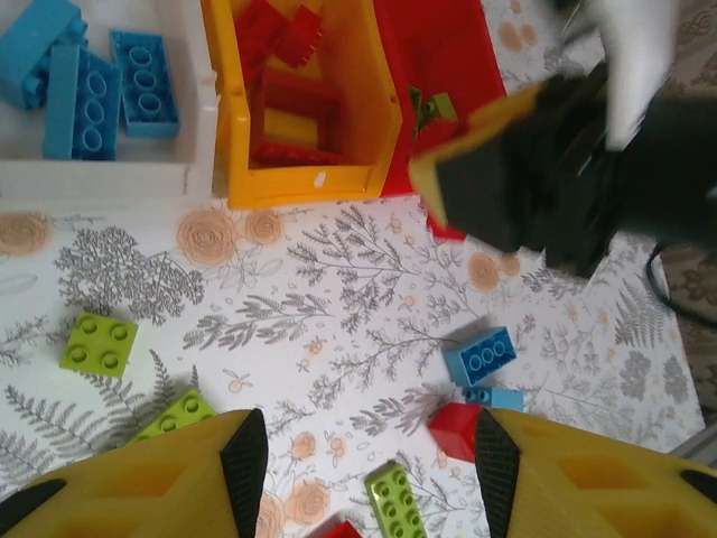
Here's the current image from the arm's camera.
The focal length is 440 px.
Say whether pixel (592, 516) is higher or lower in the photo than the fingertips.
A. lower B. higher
A
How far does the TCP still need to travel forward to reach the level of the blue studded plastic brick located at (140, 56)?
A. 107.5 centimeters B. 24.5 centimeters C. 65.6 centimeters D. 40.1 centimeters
B
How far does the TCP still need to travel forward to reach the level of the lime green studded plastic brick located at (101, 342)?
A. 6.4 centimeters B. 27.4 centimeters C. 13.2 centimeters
C
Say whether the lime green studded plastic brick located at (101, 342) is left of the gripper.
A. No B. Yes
B
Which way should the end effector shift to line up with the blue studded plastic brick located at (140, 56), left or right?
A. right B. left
B
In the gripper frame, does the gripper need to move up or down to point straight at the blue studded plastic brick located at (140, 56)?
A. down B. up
B
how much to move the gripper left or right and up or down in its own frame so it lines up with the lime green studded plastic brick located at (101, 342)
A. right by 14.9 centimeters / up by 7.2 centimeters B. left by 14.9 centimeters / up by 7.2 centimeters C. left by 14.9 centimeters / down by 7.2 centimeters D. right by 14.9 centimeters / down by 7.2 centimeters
C
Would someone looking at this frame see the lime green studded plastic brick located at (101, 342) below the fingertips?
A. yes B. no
B
